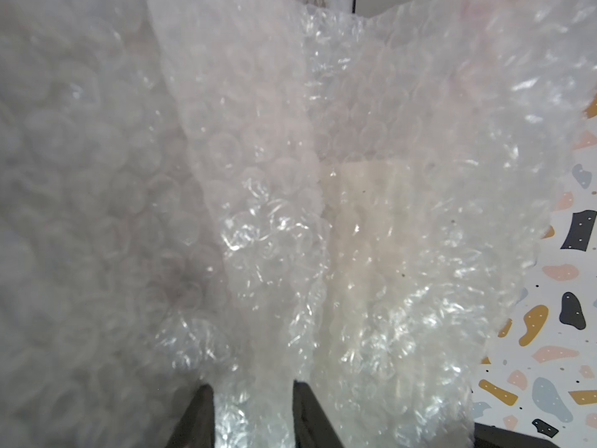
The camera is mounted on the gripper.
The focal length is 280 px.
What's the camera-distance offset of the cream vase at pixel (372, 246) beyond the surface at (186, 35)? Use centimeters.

4.7 centimeters

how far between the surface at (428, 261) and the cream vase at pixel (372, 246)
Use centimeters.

2.1 centimeters

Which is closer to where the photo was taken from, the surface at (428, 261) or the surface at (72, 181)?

the surface at (72, 181)

